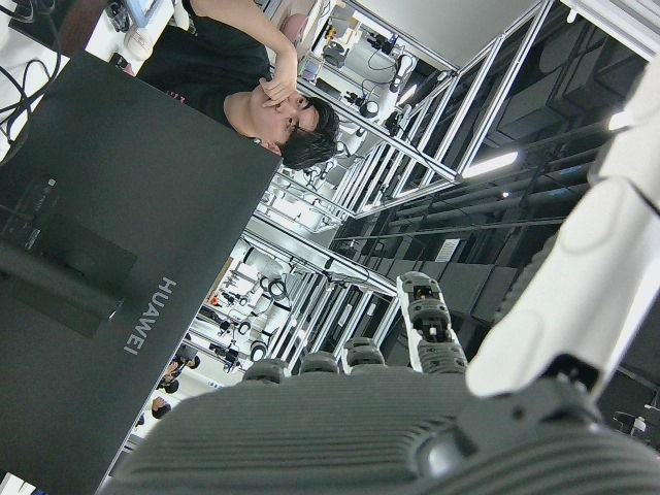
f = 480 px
What's the spatial distance between the surface at 42,146 and the surface at 220,129?

About 232 mm

distance from camera to the surface at 499,328?

About 89 mm

the camera and the surface at 560,436 more than 160 mm apart?

No

In the actual world, the surface at 499,328 is how far from the surface at 38,120?

About 709 mm

Range to the surface at 42,146?

About 625 mm

